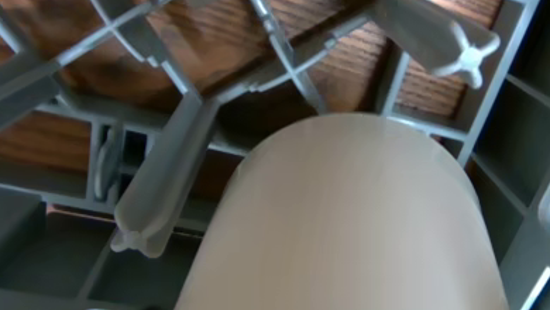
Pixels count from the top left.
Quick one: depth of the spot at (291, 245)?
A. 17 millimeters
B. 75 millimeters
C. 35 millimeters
B.
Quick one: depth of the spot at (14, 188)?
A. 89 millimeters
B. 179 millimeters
B.
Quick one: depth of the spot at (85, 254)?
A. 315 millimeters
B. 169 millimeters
B.
